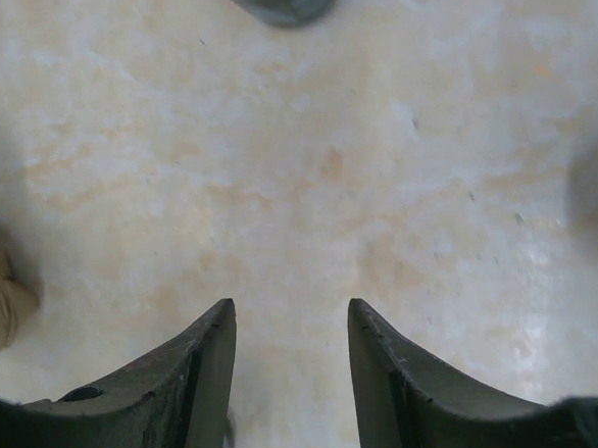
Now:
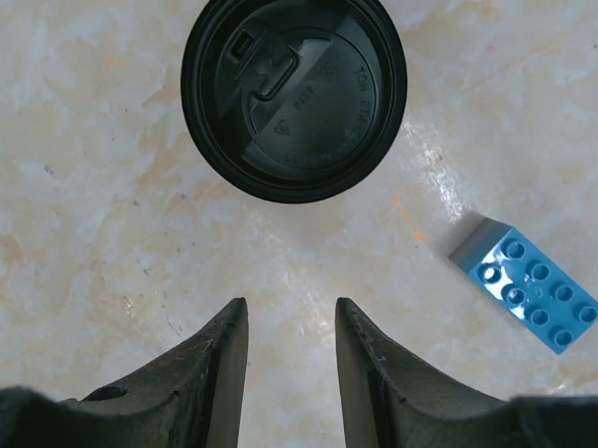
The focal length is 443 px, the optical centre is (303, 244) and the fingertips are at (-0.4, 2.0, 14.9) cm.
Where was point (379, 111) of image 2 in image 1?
out of view
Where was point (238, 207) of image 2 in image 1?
[560, 256]
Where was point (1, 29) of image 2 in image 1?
out of view
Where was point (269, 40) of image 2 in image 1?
out of view
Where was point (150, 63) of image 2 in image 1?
[574, 91]
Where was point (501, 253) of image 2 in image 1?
out of view
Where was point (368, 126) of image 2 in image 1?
out of view
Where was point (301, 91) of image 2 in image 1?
out of view
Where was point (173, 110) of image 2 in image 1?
[564, 142]
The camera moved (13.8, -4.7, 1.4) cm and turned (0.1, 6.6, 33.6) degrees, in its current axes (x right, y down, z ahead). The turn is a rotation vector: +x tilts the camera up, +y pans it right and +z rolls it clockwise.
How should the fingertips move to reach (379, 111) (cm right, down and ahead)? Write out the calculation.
Same point in image 1: out of view, so can't triangulate
Depth by eye ≈ 18.8 cm
Right of the camera = (x - centre x) × depth / focal length = (379 - 303) × 18.8 / 443 = 3.2 cm
Down from the camera = (y - centre y) × depth / focal length = (111 - 244) × 18.8 / 443 = -5.6 cm
Offset = (right, down, depth) - fingertips = (3.2, -5.6, 18.8) - (-0.4, 2.0, 14.9) = (3.6, -7.6, 3.9) cm
If I closed now, would that point be between the fingertips? no
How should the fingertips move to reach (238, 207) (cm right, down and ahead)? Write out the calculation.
Same point in image 1: (560, 256)
Lens distortion: small
With the camera's turn undone = (560, 256) rotated by (-0.1, -6.6, -33.6) degrees = (465, 134)
Parallax in x = 465 - 238 = 227 px
Pixels from centre = 465 - 303 = 162 px
Depth = (focal length × move right - pixels from centre × move ahead) / parallax = (443 × 13.8 - 162 × 1.4) / 227 = (6113.4 - 226.8) / 227 = 5886.6 / 227 = 25.9 cm
Right of the camera = (x - centre x) × depth / focal length = (238 - 303) × 25.9 / 443 = -3.8 cm
Down from the camera = (y - centre y) × depth / focal length = (207 - 244) × 25.9 / 443 = -2.2 cm
Offset = (right, down, depth) - fingertips = (-3.8, -2.2, 25.9) - (-0.4, 2.0, 14.9) = (-3.4, -4.2, 11.0) cm
If I closed now, would that point be between the fingertips? no
